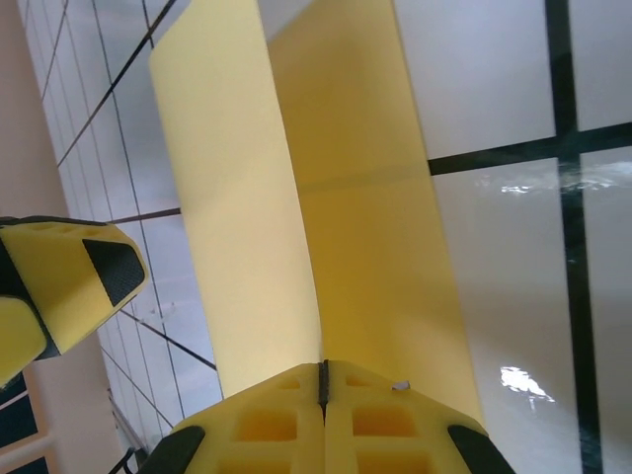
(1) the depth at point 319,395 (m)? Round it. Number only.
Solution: 0.07
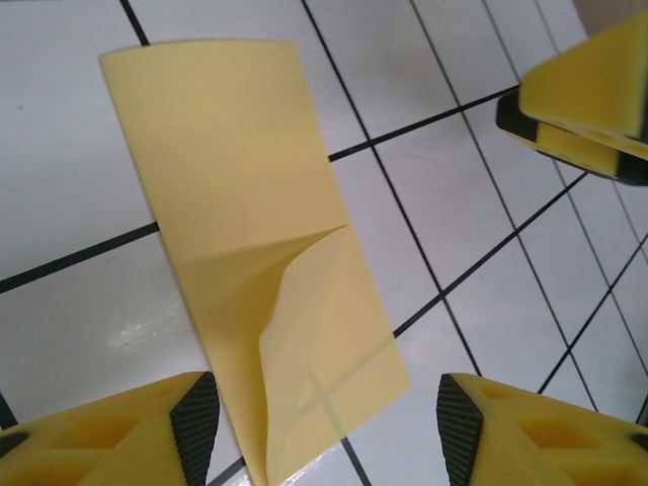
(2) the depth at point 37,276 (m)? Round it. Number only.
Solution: 0.14
